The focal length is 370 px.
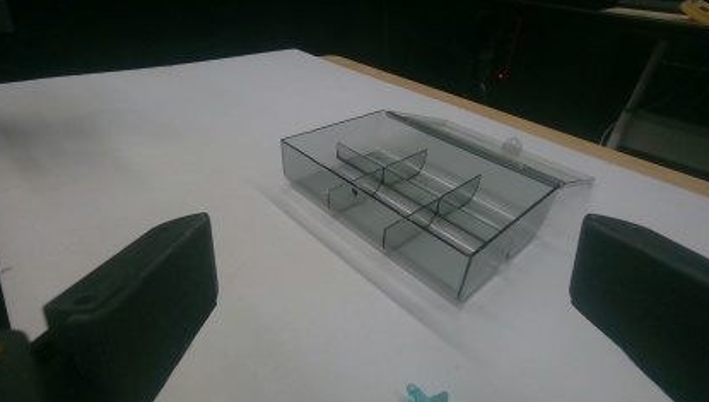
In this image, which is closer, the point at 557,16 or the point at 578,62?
the point at 557,16

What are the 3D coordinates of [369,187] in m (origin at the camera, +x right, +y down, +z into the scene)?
(0.013, -0.011, 0.310)

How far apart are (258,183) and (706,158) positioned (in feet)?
5.288

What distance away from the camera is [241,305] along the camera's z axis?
21.7 cm

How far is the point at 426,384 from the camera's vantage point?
0.606 ft

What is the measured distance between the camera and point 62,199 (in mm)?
288

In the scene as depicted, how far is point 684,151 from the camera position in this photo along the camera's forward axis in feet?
4.341

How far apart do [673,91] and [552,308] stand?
67.98 inches

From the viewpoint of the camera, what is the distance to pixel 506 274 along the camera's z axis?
0.826 ft

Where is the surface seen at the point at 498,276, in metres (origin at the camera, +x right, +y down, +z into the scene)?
(0.097, 0.051, 0.250)

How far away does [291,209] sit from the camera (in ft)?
0.976

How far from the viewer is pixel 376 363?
192mm

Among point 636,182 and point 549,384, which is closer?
point 549,384

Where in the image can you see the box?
(419, 197)

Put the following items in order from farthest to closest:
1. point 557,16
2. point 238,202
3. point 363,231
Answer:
point 557,16, point 238,202, point 363,231

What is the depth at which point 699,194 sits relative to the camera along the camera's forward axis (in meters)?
0.361

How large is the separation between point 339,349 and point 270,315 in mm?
45

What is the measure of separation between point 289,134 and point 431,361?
0.294 meters
